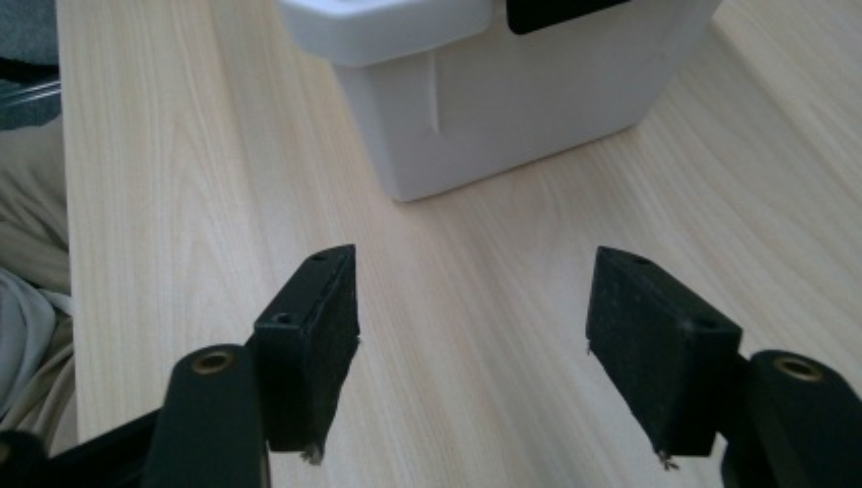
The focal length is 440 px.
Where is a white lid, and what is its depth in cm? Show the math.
Position in the image: (360, 33)
Edges: (291, 33), (476, 33)
Size in the image = 476 - 291 = 185 px
Real size ≈ 5.3 cm
Distance = focal length * real size / size in the image = 440 * 5.3 / 185 = 12.6 cm
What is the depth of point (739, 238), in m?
0.229
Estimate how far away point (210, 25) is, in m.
0.301
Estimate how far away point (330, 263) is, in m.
0.092
